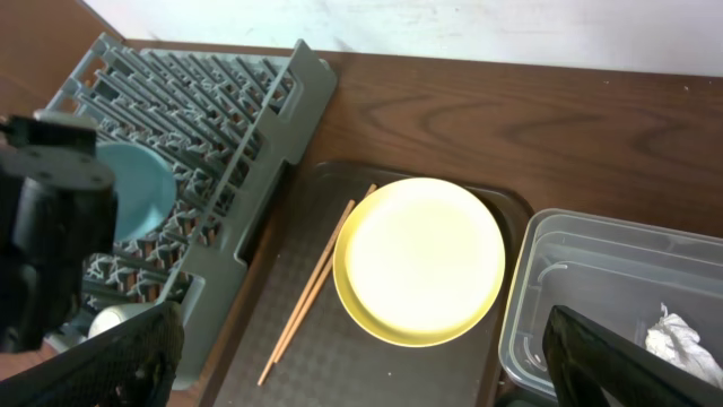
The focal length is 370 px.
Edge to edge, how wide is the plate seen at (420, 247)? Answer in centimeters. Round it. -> Around 18 centimeters.
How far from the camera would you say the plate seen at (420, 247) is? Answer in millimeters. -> Around 413 millimeters.
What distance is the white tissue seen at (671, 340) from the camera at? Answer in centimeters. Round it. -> Around 29 centimeters.
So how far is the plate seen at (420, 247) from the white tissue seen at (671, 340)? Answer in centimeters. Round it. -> Around 23 centimeters.
